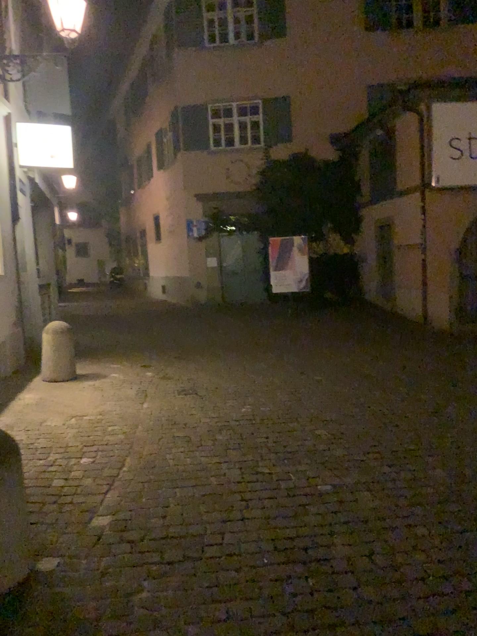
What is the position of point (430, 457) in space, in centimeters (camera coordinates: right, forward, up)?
(138, 380, -105)

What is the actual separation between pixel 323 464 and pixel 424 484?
68 centimetres

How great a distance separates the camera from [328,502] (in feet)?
10.2

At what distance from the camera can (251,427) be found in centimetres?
443

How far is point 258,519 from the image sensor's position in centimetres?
292

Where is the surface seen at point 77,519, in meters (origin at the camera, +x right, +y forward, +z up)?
(-0.89, 2.92, -1.15)

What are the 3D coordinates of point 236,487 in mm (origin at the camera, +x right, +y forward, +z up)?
(-9, 3328, -1108)

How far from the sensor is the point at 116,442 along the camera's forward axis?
13.4 feet

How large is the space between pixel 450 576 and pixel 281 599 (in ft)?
2.66

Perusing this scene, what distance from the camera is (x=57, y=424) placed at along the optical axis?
452 centimetres

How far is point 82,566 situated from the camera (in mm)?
2479

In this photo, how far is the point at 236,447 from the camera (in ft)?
13.1

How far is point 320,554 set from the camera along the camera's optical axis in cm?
257

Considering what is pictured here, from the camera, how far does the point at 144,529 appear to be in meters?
2.81

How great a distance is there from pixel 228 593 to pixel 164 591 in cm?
28
